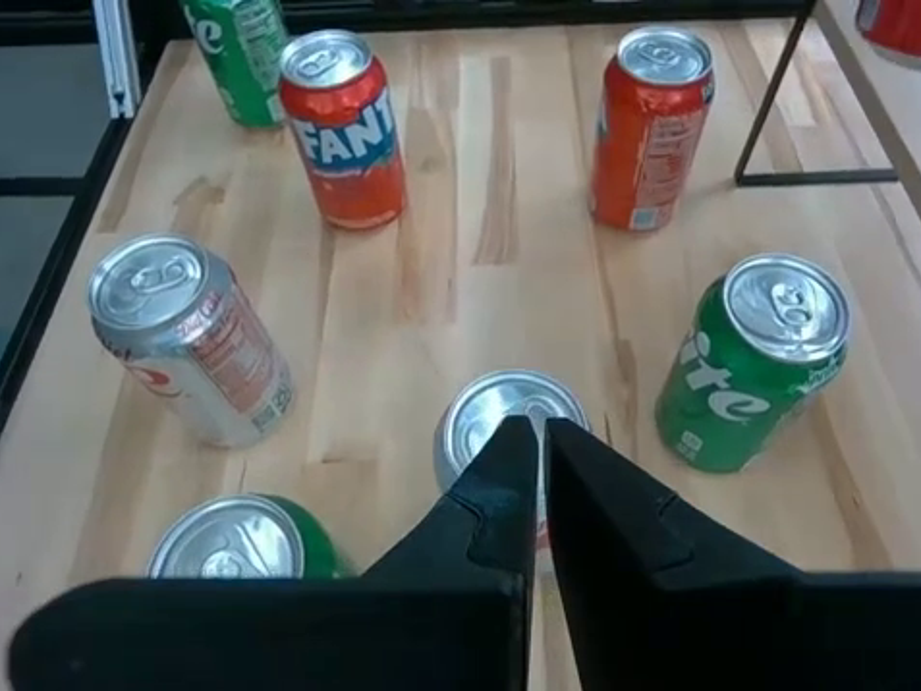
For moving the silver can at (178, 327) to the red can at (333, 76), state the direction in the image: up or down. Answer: up
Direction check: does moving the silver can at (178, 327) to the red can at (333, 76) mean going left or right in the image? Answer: right
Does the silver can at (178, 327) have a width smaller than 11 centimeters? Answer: yes
